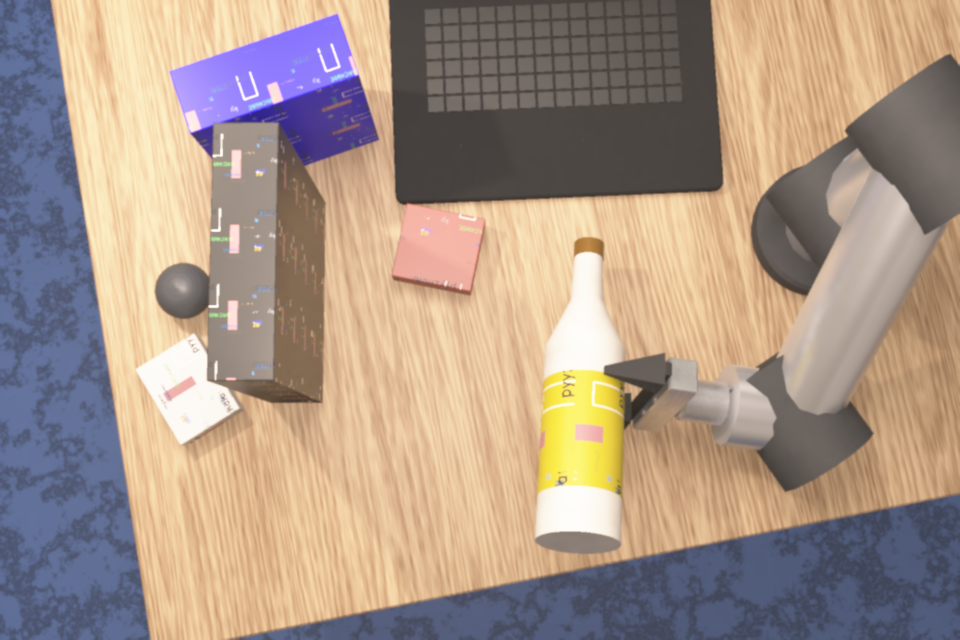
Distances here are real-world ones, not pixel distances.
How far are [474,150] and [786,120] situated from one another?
1.076 feet

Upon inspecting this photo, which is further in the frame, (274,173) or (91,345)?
(91,345)

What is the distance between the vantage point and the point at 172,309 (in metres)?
1.179

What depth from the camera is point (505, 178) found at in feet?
4.034

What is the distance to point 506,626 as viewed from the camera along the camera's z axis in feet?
6.242

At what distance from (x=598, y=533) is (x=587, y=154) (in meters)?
0.411

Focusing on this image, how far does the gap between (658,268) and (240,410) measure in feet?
1.472

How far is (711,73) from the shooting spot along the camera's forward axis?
124.3 cm

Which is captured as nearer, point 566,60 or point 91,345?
point 566,60

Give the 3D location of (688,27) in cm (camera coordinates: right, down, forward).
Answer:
(21.8, -30.6, 125.0)

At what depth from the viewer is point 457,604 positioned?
1.907 meters

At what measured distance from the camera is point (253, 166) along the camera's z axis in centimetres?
95.3

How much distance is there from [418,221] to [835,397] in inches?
17.23

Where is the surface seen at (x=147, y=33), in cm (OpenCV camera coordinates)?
(-35.2, -30.3, 126.4)

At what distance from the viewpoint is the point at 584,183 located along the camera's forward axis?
4.031 feet

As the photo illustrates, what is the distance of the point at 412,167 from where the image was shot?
1.232 m
